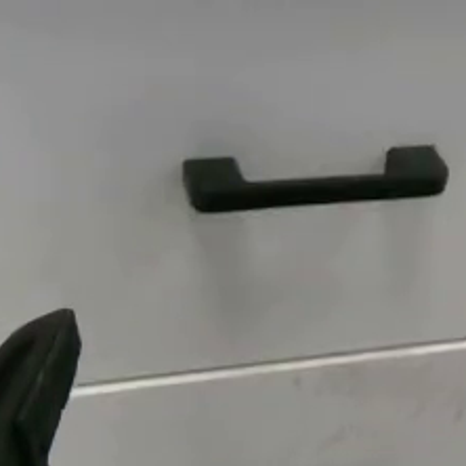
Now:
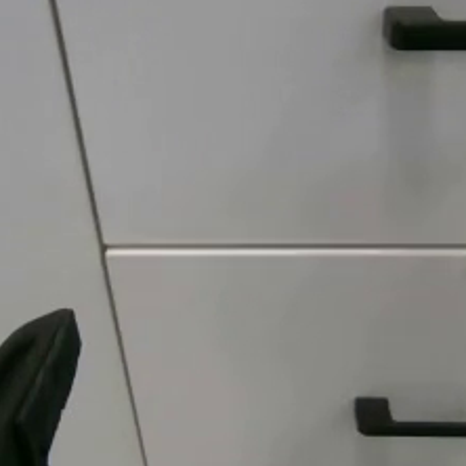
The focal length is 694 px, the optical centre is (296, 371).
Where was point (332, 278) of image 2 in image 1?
[163, 404]
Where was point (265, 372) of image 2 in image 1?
out of view
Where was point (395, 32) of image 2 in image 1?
[198, 197]
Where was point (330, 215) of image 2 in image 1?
[153, 350]
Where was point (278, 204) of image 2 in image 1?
[95, 347]
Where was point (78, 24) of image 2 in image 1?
out of view
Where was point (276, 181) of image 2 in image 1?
[90, 327]
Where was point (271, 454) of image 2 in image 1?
out of view
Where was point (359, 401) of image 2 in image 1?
out of view
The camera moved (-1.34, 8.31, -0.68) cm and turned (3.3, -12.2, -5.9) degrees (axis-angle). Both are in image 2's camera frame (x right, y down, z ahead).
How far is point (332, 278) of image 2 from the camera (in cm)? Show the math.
Same point in image 1: (163, 404)
Lens distortion: small
Corrected for the turn = (163, 404) rotated by (-3.3, 12.2, 5.9) degrees = (307, 437)
Disparity in y = 437 - 278 = 159 px
Pixels from centre = 437 - 371 = 66 px
Depth = (focal length * move down - pixels from centre * move ahead) / disparity = (694 * 8.31 - 66 * (-0.68)) / 159 = (5767.14 - (-44.88)) / 159 = 5812.02 / 159 = 36.6 cm
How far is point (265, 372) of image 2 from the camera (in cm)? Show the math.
Same point in image 1: out of view, so can't triangulate
Depth by eye ~ 40.4 cm
